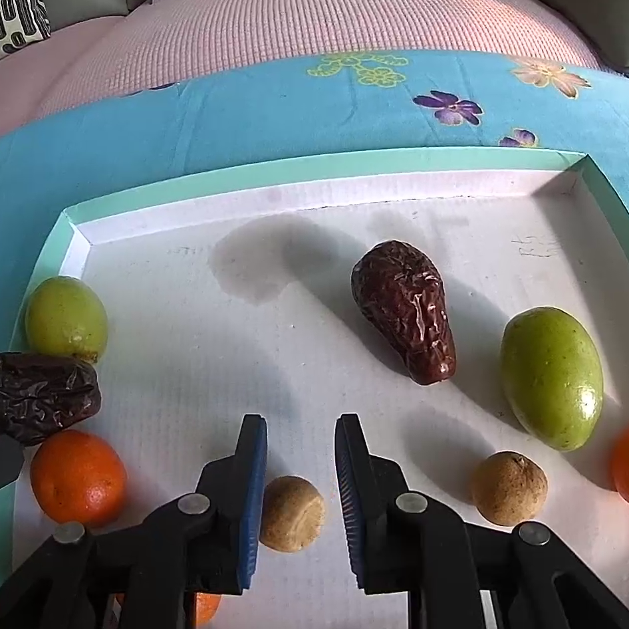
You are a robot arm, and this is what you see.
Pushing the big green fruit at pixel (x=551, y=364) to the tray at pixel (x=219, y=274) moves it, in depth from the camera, farther
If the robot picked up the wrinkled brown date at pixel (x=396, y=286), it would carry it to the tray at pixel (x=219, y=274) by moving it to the left in the frame.
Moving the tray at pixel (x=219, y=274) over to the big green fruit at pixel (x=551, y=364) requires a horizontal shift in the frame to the right.
